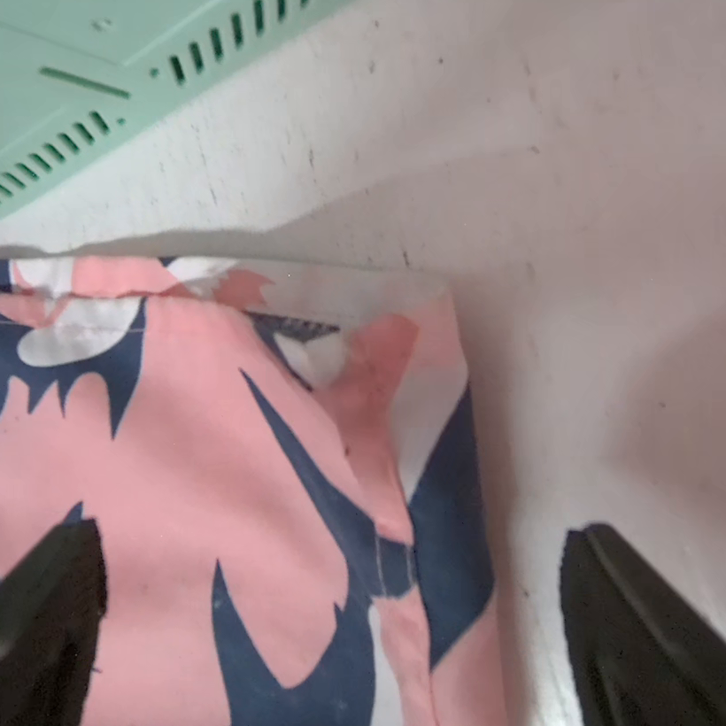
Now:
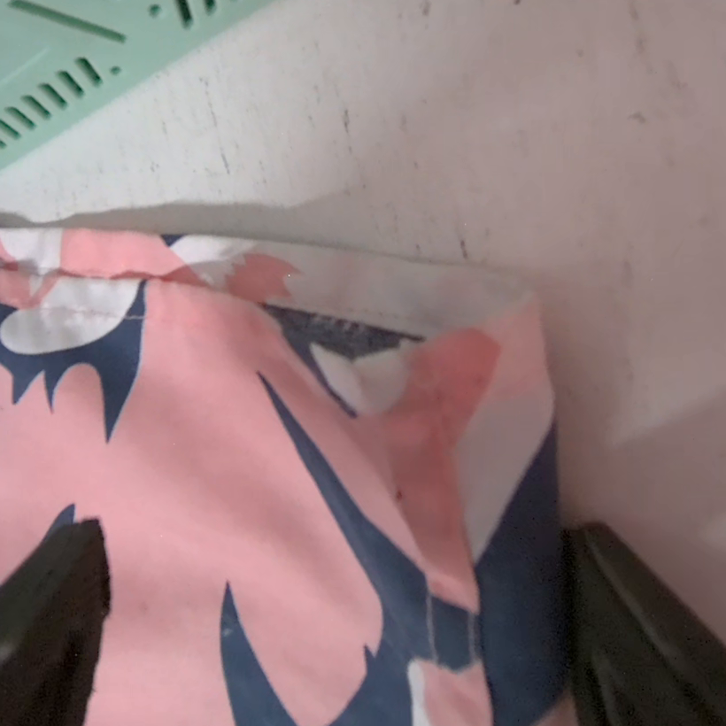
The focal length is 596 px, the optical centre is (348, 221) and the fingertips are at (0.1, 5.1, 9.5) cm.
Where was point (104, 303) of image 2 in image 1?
[110, 319]
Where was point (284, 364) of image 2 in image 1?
[261, 359]
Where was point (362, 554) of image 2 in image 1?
[327, 516]
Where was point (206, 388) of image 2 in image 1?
[198, 387]
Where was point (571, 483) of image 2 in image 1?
[486, 438]
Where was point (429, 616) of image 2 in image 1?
[378, 555]
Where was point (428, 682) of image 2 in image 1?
[382, 617]
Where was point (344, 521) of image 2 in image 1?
[313, 490]
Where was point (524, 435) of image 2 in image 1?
[444, 397]
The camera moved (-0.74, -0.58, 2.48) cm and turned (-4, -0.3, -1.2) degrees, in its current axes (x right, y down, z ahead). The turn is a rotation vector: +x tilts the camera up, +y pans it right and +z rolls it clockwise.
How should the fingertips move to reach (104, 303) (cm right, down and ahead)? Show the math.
In image 1: (110, 319)
Lens distortion: small
With the camera's turn undone = (110, 319) rotated by (4, 0.3, 1.2) degrees = (114, 272)
Parallax in y = 272 - 303 = -31 px
Pixels from centre = 272 - 221 = 51 px
Depth = (focal length · move down - pixels from centre · move ahead) / parallax = (596 · (-0.58) - 51 · 2.48) / (-31) = (-345.68 - 126.48) / (-31) = -472.16 / (-31) = 15.2 cm
Right of the camera ≈ -6.2 cm
Down from the camera ≈ 1.9 cm
From the fingertips = (right, down, depth) - fingertips = (-6.2, 1.9, 15.2) - (0.1, 5.1, 9.5) = (-6.3, -3.2, 5.7) cm
Is that point where the fingertips would close? no
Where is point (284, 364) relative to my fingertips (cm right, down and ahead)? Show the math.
In image 1: (261, 359)
Lens distortion: small
With the camera's turn undone = (261, 359) rotated by (4, 0.3, 1.2) degrees = (263, 314)
Parallax in y = 314 - 364 = -50 px
Pixels from centre = 314 - 221 = 93 px
Depth = (focal length · move down - pixels from centre · move ahead) / parallax = (596 · (-0.58) - 93 · 2.48) / (-50) = (-345.68 - 230.64) / (-50) = -576.32 / (-50) = 11.5 cm
Right of the camera ≈ -1.2 cm
Down from the camera ≈ 2.6 cm
From the fingertips = (right, down, depth) - fingertips = (-1.2, 2.6, 11.5) - (0.1, 5.1, 9.5) = (-1.3, -2.5, 2.0) cm
Is that point where the fingertips would close? no
